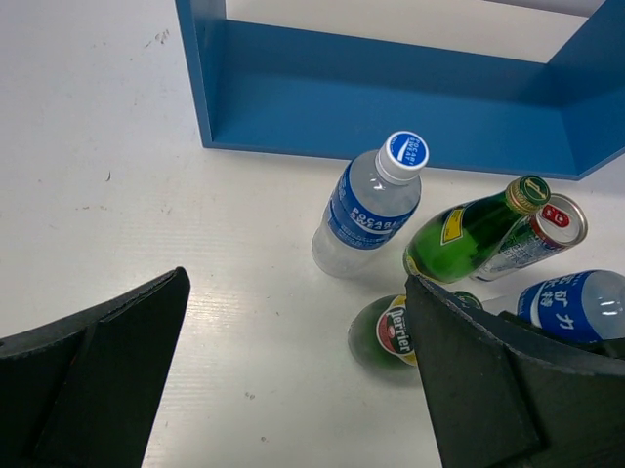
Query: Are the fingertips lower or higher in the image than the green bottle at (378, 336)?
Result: Higher
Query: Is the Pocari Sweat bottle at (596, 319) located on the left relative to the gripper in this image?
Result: No
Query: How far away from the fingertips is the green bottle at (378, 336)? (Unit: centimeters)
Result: 18.3cm
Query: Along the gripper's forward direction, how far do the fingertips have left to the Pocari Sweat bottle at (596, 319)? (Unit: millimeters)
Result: 39mm
